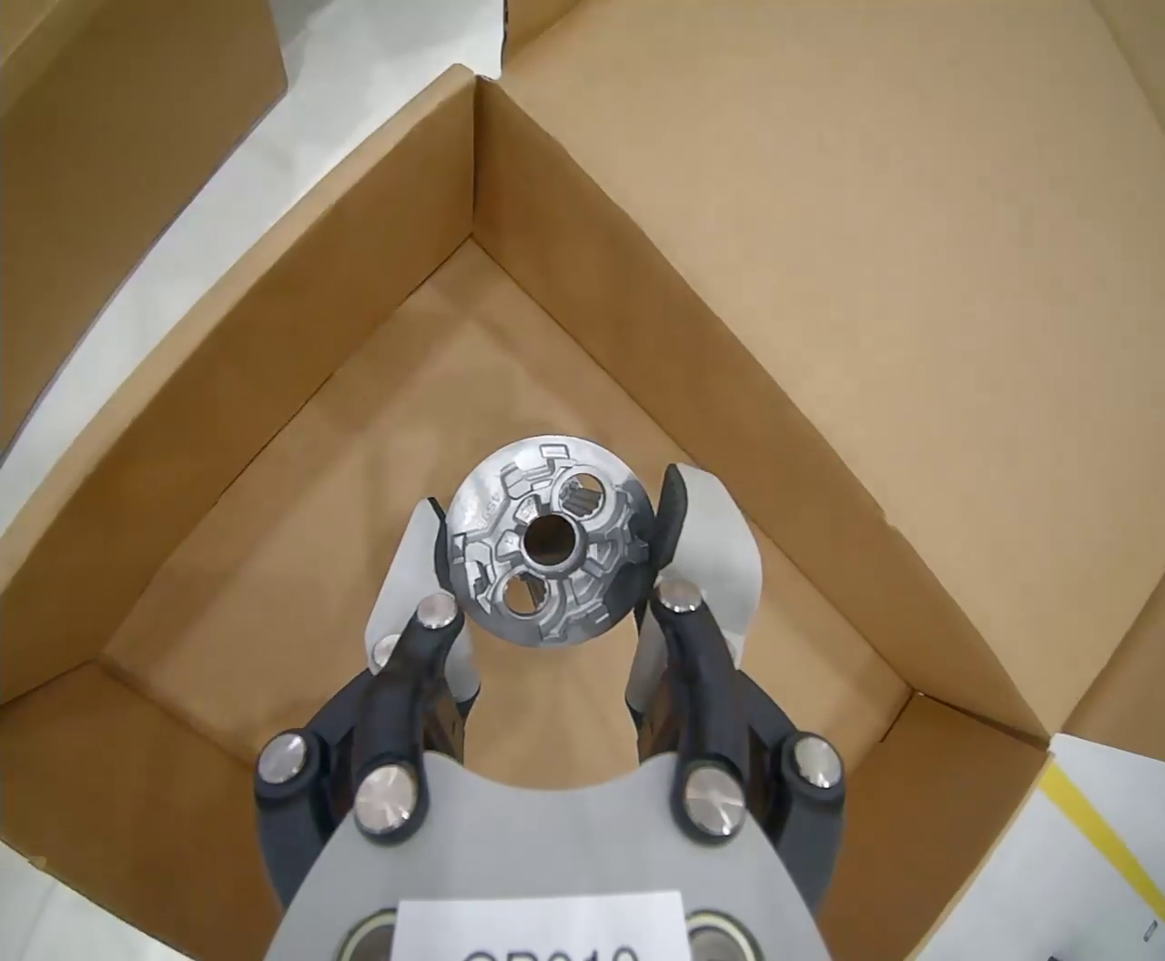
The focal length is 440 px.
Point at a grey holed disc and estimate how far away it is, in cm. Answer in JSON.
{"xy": [547, 542], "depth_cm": 12.0}
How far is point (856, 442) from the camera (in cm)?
12.3
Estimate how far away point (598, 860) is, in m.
0.052
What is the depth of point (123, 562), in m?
0.132
